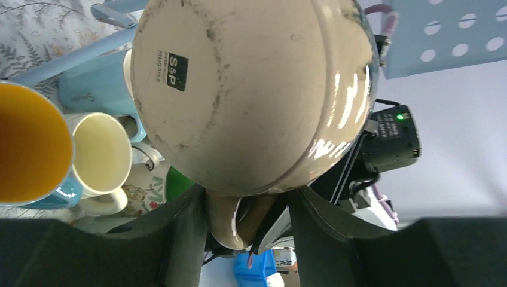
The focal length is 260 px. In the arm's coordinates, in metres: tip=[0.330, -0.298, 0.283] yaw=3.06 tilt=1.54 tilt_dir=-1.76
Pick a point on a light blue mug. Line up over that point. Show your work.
Light blue mug: pixel (94, 84)
Spot straight below the gripper: (41, 201)
Error right in the picture ≈ 0.027 m
Error up in the picture ≈ 0.161 m
Picture right, in the arm's axes = (cos(yaw), sin(yaw)) = (cos(3.06), sin(3.06)) = (-0.997, 0.082)
Picture up, in the arm's axes = (-sin(yaw), cos(yaw)) = (-0.082, -0.997)
Move = error right × picture right + error up × picture up = 0.027 × (-0.997, 0.082) + 0.161 × (-0.082, -0.997) = (-0.040, -0.158) m
Goal = tip + move = (0.330, -0.298) + (-0.040, -0.158) = (0.290, -0.456) m
Distance to move = √((-0.040)² + (-0.158)²) = 0.163 m
Lined up already (within 0.02 m)? 0.163 ≥ 0.02, so no
